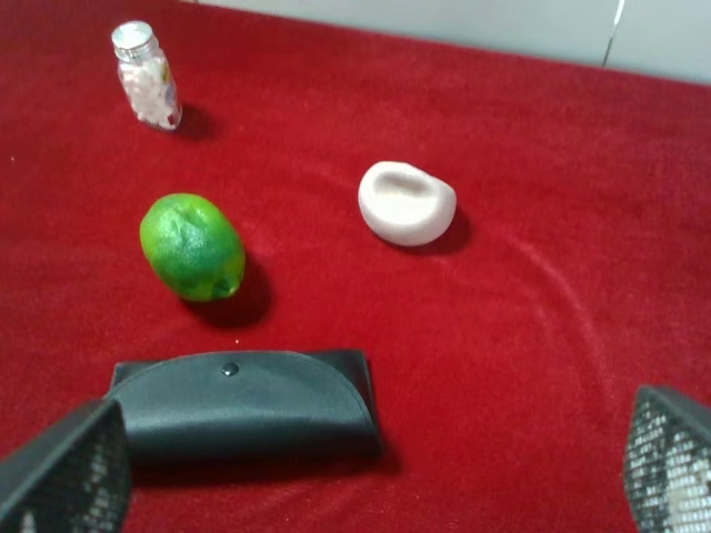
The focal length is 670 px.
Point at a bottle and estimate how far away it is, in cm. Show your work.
Position in the image: (144, 71)
Edges: (127, 22), (163, 128)
Apparent size = √((163 − 127)² + (128 − 22)²) = 112 px
Actual size ≈ 8.8 cm
Depth = focal length × actual size / apparent size = 670 × 8.8 / 112 = 52.6 cm
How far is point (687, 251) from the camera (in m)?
0.485
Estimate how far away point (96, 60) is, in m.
0.635
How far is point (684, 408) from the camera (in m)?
0.107
